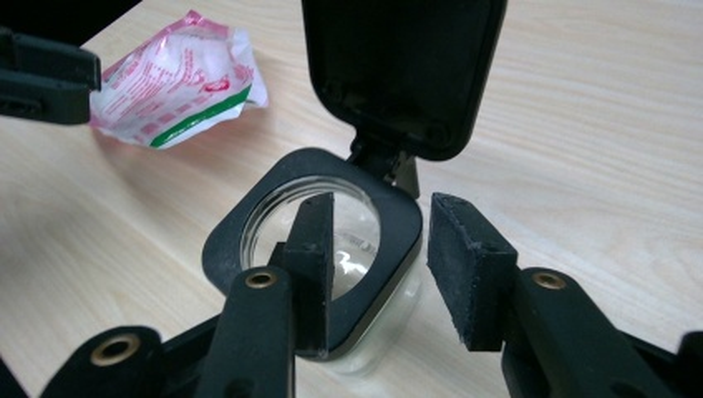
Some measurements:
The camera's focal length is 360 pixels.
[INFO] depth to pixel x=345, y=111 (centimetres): 15.5
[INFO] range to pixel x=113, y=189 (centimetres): 28.9
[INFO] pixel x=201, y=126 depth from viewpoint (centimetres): 22.6
